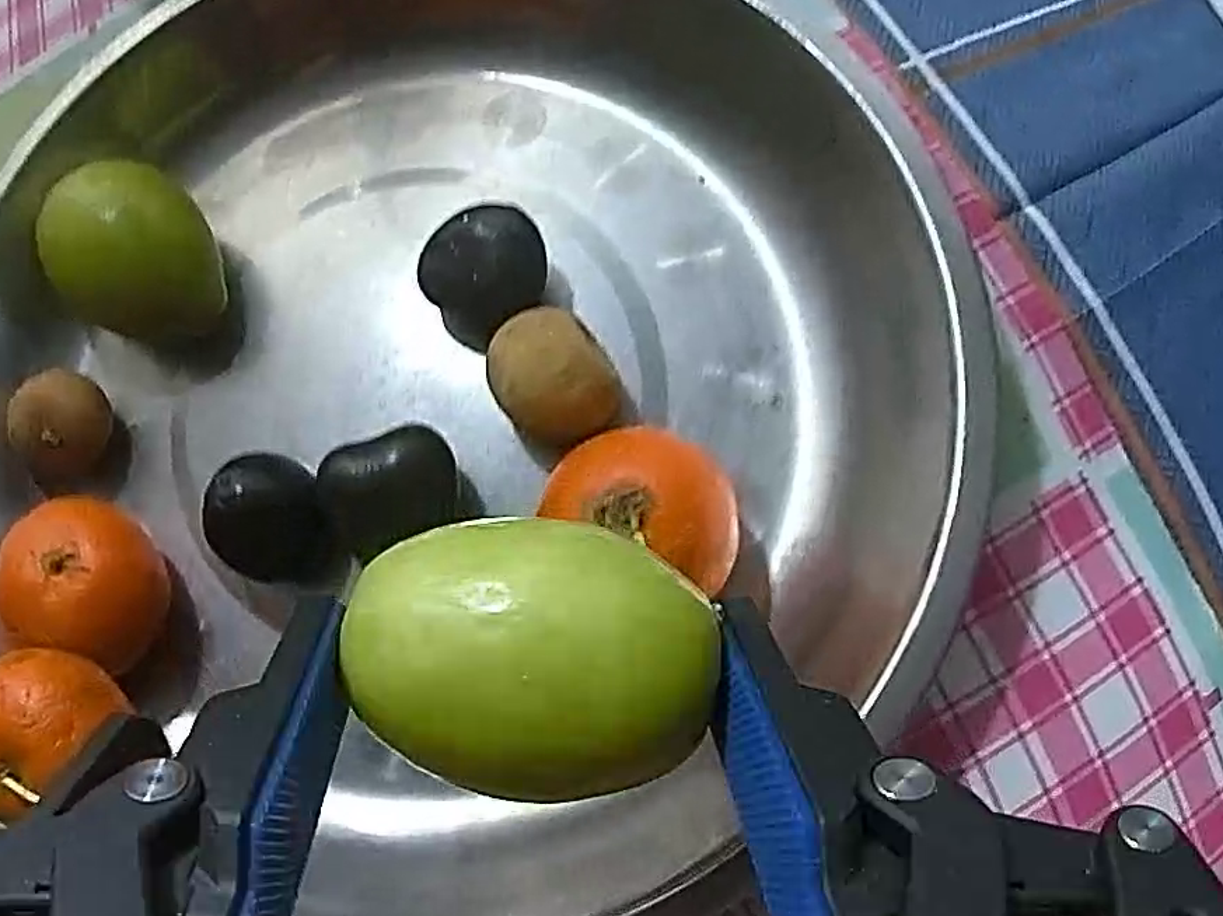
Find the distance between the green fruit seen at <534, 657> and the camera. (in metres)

roughly 0.098 metres

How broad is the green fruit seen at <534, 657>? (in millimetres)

roughly 49 millimetres

